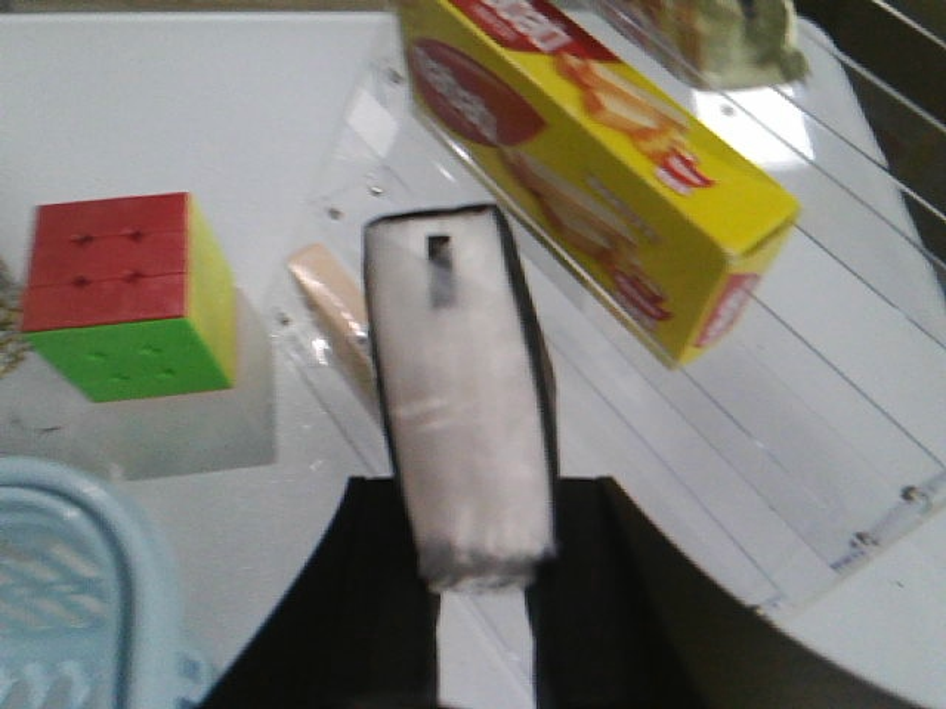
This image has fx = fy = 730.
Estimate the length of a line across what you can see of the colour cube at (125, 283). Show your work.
Physical size ~ 12.2 cm
Opposite edges: (119, 199), (135, 397)
Size in pixels = sqrt((135 - 119)**2 + (397 - 199)**2) = 199 px
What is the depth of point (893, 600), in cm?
42.1
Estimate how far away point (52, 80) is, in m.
0.596
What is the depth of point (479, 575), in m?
0.089
